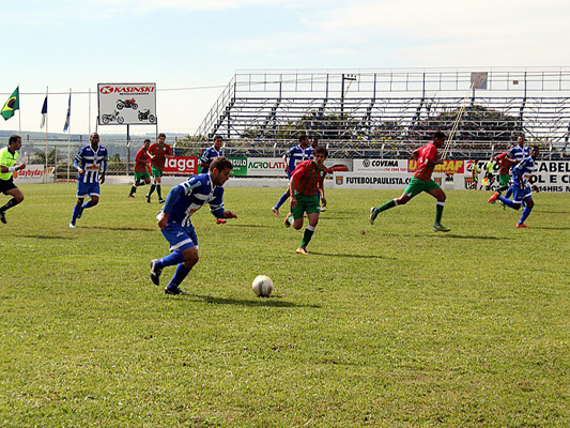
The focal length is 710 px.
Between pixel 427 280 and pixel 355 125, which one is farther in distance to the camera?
pixel 355 125

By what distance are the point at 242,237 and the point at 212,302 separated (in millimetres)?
6335

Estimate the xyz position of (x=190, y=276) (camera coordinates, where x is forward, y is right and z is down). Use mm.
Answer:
(9589, -1264, 840)

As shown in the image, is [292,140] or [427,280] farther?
[292,140]

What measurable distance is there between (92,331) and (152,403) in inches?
80.8

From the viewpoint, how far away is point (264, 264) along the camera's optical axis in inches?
423

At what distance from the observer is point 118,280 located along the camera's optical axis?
925 cm

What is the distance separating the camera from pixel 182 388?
509 centimetres

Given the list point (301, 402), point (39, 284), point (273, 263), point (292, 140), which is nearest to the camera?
point (301, 402)

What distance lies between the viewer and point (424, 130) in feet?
163

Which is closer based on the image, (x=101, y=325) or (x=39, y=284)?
(x=101, y=325)

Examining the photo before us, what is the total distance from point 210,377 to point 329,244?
8.16 m

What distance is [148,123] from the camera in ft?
167

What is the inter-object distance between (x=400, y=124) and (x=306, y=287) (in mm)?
43270

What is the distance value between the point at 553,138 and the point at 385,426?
47.4 m

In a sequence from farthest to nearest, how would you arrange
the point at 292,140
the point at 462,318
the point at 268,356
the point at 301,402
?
the point at 292,140, the point at 462,318, the point at 268,356, the point at 301,402

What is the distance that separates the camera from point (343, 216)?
64.0 feet

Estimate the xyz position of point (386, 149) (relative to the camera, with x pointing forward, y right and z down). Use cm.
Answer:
(4515, 642, -409)

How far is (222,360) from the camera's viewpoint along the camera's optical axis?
5.77m

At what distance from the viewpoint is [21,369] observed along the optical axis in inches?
215

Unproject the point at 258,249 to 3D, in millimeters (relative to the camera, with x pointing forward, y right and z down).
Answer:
(12412, -465, 622)

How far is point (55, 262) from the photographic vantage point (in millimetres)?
10792

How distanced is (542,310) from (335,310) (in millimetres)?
2244
